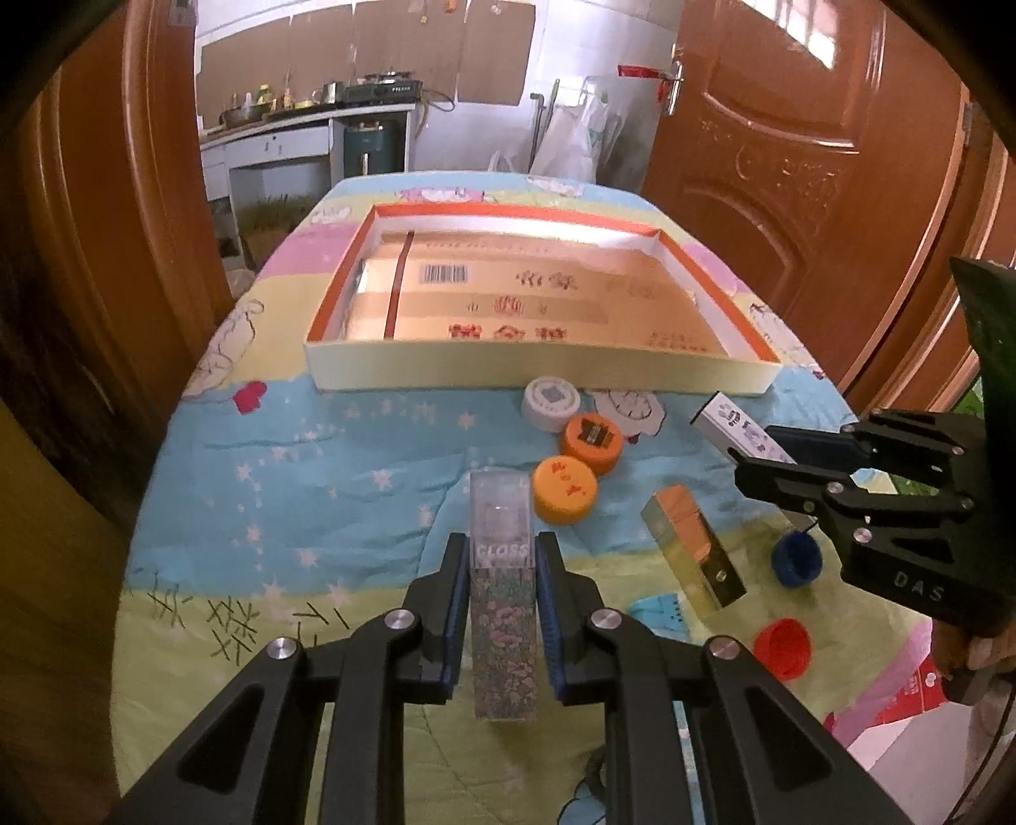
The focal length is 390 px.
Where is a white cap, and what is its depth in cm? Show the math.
Position in the image: (552, 399)
Edges: (527, 385), (569, 419)
Apparent span = sqrt((569 - 527)^2 + (419 - 385)^2) = 54 px
Actual span: about 2.8 cm
Depth = focal length * actual span / apparent span = 390 * 2.8 / 54 = 20.2 cm
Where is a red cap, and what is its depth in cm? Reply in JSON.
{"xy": [781, 648], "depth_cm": 12.7}
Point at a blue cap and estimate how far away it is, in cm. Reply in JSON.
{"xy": [795, 554], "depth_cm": 15.3}
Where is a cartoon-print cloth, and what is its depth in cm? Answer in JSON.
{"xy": [294, 508], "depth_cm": 15.1}
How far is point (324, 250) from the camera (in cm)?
30.3
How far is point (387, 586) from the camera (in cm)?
13.9
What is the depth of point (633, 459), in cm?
19.3
